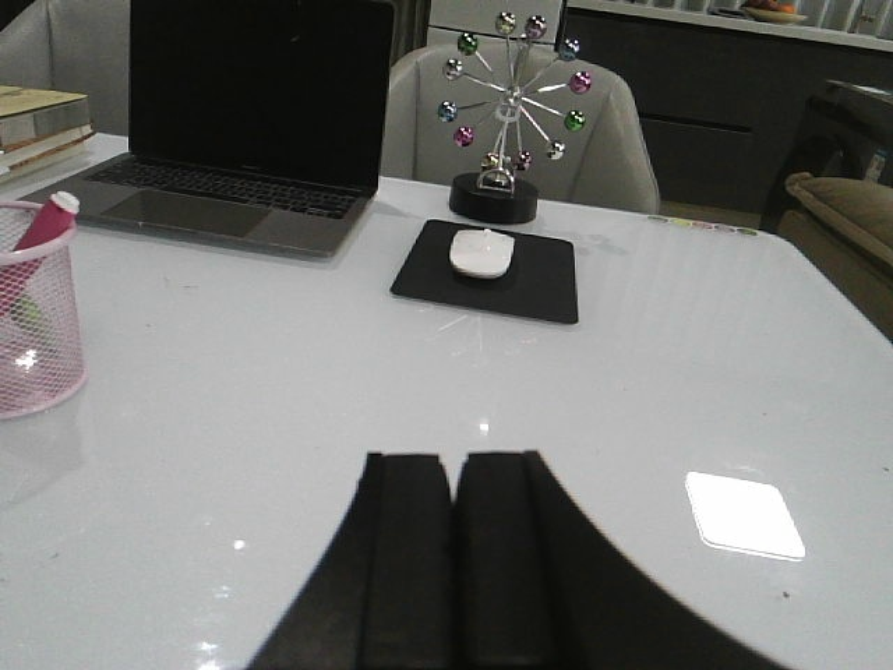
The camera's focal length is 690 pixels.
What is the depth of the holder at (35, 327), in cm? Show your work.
True size ≈ 11.7 cm
Opposite edges: (42, 204), (42, 411)
Size in pixels = 411 - 204 = 207 px
Distance from the camera = focal length × true size / size in pixels = 690 × 11.7 / 207 = 39.0 cm
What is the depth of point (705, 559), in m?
0.359
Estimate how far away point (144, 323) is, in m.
0.499
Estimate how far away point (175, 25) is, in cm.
77.7
